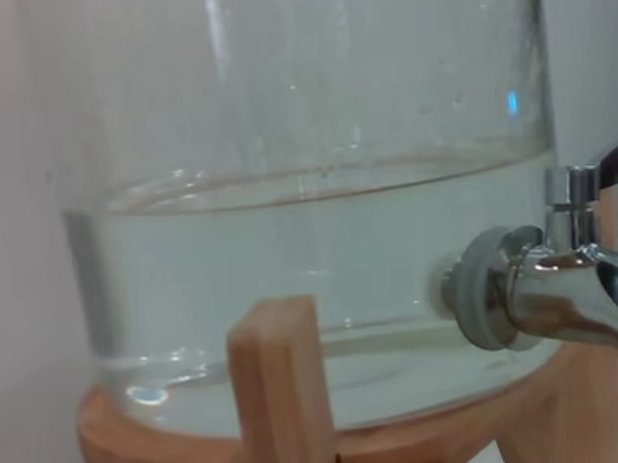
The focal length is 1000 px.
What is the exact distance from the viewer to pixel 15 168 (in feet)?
1.424

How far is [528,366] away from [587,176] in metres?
0.060

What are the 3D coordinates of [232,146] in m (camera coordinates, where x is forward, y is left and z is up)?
(0.254, 0.019, 0.021)

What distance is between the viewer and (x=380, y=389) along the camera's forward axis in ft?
0.829

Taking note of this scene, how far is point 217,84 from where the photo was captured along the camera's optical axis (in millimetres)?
254

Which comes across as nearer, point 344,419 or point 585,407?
point 344,419

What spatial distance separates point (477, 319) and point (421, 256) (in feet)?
0.070

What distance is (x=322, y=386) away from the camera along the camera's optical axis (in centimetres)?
23.6

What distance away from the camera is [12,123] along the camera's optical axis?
1.418ft

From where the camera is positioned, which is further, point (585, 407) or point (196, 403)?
point (585, 407)

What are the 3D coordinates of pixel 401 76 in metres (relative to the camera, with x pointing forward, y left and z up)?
(0.245, -0.023, 0.038)

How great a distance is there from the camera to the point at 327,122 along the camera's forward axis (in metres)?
0.246

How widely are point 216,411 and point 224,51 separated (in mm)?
91

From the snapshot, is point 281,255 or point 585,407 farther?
point 585,407

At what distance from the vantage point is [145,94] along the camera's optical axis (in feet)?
0.864

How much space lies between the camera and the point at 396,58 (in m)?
0.244

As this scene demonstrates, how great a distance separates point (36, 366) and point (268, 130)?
0.238m
